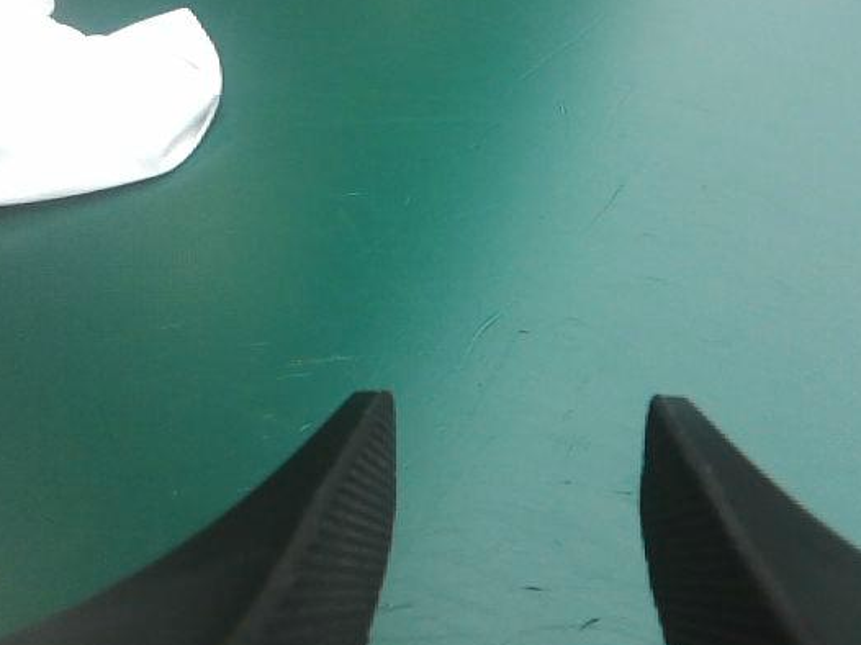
| the white cloth @ (92, 113) L/R of the jaws | left |
| forward distance from the gripper tips along the tool axis to the white cloth @ (92, 113) (inches) | 9.2 |
